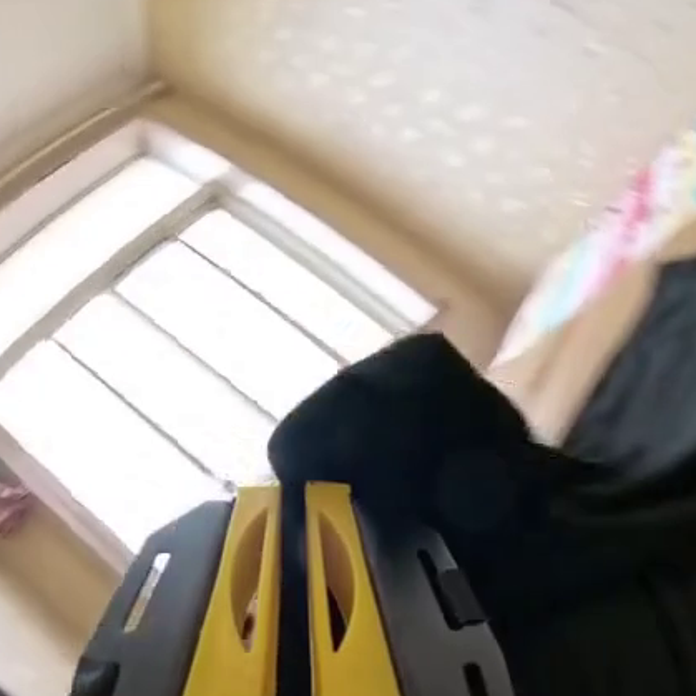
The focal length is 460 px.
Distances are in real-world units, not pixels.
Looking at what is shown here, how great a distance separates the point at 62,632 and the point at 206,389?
117.4 centimetres

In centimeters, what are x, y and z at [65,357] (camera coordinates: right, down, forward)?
(-130.2, -2.2, 194.4)

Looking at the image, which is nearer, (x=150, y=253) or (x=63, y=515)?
(x=63, y=515)

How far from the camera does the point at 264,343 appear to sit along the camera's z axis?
219.9 cm

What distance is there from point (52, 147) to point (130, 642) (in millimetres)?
2940

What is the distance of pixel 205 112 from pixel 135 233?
86.6 centimetres

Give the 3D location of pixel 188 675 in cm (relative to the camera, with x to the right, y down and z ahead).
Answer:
(-2.4, 5.0, 5.6)

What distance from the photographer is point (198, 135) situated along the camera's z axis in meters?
2.489

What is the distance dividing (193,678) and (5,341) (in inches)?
97.99

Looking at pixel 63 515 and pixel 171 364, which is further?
pixel 171 364

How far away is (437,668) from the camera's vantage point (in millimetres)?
62

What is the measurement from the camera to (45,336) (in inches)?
77.68

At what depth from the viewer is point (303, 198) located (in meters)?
2.395

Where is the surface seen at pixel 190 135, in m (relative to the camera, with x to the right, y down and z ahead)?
(-0.826, -1.240, 2.479)

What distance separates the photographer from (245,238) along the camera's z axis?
98.80 inches

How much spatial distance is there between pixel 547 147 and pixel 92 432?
2163 mm

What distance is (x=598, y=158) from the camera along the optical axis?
5.177ft

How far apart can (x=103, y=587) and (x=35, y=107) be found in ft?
8.315

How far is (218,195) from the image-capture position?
258.6 centimetres

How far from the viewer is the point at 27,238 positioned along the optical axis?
88.44 inches
